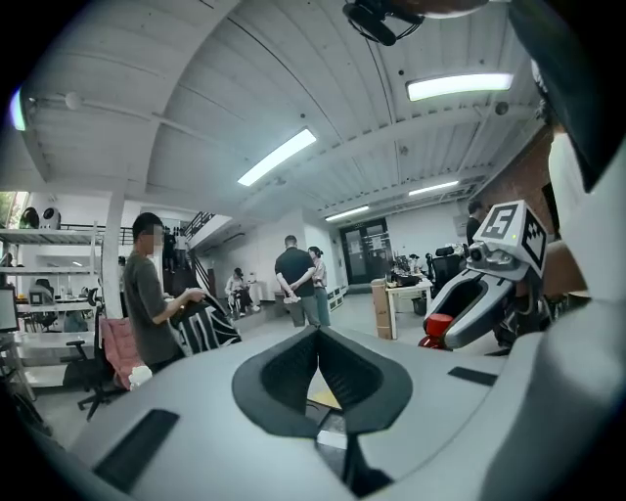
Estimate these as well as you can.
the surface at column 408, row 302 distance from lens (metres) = 3.20
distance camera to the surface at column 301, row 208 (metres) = 3.80
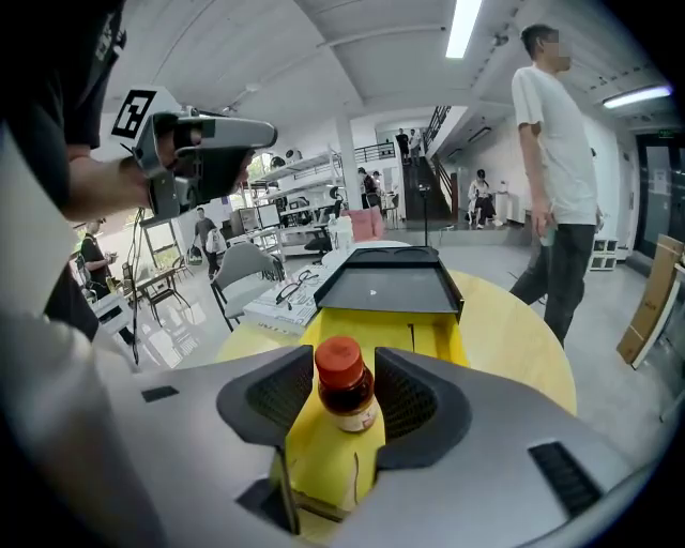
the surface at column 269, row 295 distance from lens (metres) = 0.35
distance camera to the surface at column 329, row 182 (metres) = 2.80
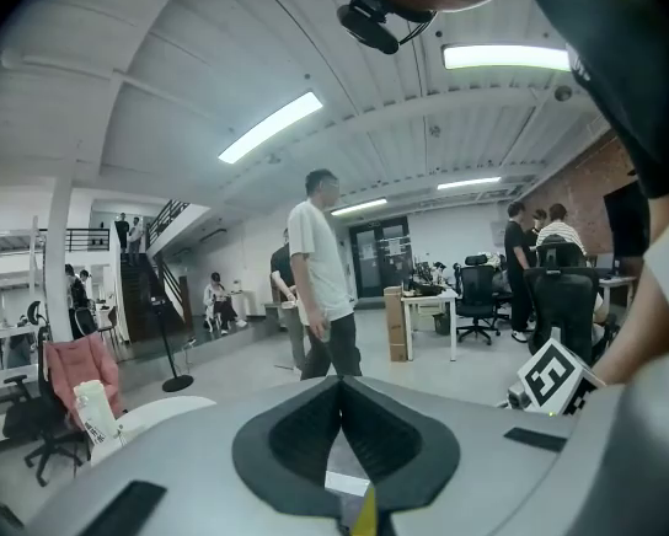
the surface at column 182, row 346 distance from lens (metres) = 2.40
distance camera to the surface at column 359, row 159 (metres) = 2.80
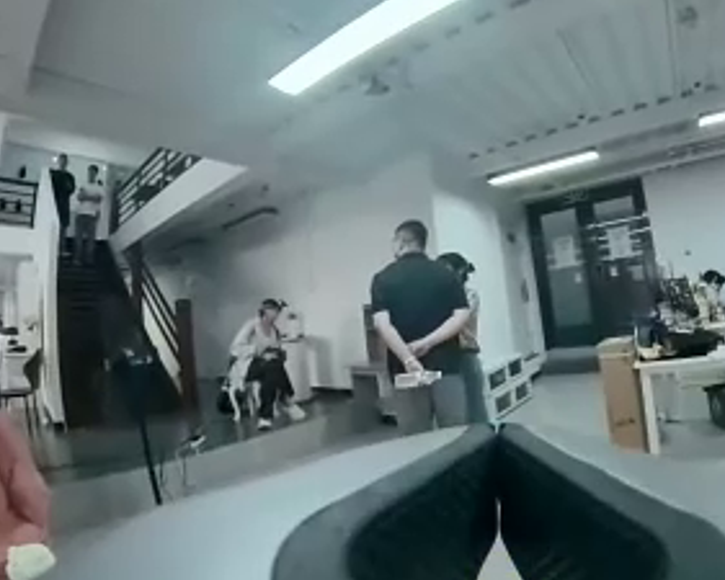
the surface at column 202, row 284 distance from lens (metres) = 6.70
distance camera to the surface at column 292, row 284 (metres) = 5.21
